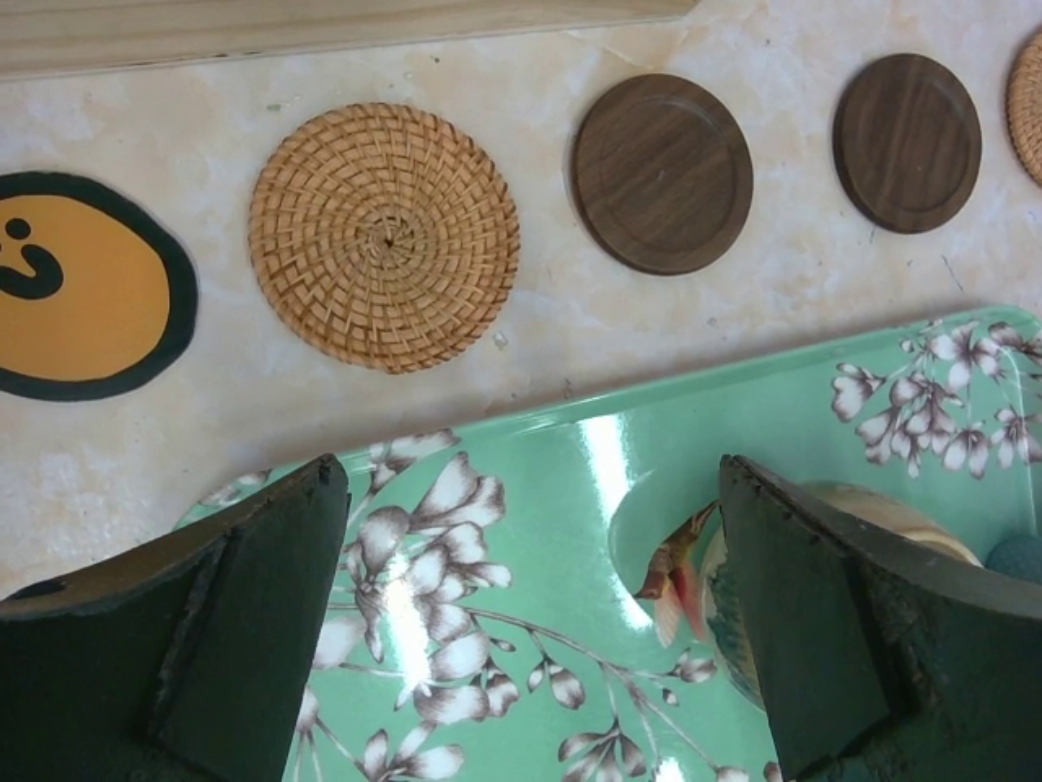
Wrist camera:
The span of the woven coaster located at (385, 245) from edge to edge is 11 centimetres.
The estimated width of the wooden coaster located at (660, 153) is 9 centimetres.
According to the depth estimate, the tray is 28 centimetres from the camera.
